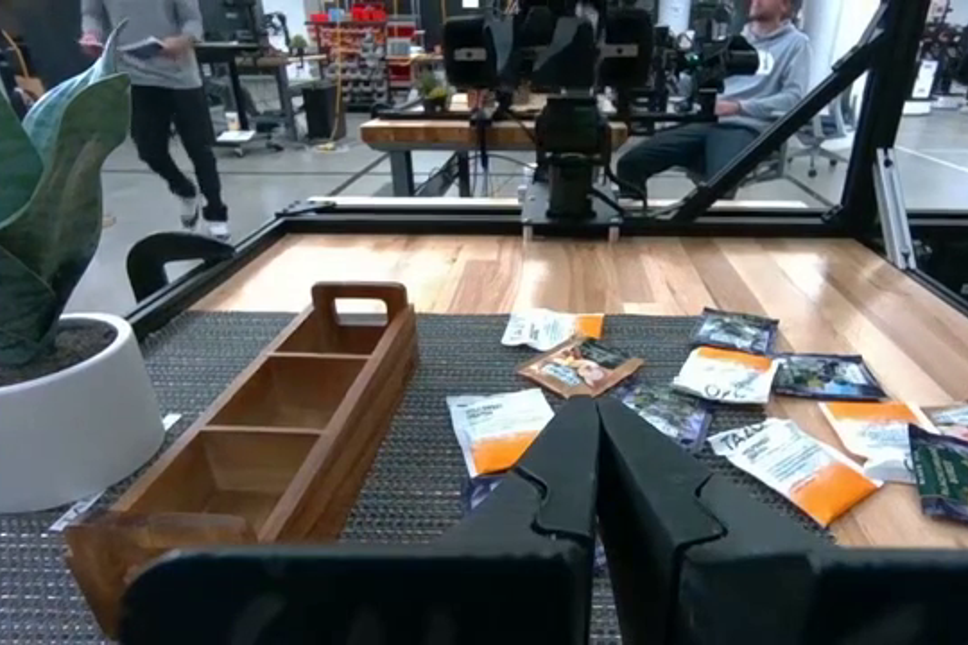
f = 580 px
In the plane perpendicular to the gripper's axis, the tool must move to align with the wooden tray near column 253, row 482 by 170 millimeters left and 128 millimeters down.
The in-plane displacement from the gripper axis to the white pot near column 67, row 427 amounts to 264 millimeters left and 96 millimeters down.
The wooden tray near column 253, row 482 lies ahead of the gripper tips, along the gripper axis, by 166 millimeters.
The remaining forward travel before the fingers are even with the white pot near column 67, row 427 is 167 millimeters.
